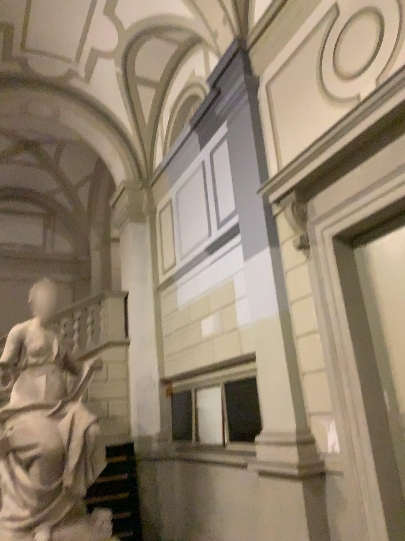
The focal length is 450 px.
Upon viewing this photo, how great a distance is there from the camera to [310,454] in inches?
164

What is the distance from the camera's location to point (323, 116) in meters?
4.32

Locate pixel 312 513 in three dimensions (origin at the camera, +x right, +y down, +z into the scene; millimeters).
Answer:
(987, 2216, 4023)

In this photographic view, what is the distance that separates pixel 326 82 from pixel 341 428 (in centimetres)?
319

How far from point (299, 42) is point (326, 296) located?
280 centimetres

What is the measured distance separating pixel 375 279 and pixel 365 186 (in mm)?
833

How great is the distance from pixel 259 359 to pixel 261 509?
149cm

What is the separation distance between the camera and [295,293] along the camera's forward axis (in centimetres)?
458

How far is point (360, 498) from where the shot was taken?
3.68 metres

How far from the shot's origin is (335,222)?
416 centimetres

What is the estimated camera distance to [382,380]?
3.84m

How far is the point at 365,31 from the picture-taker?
3.97 m

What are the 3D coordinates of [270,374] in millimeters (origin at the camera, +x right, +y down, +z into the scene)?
(710, 1132, 4676)

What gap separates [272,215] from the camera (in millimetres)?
4945

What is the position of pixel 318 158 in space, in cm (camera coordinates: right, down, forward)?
(106, -97, 410)

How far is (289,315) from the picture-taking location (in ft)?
15.2
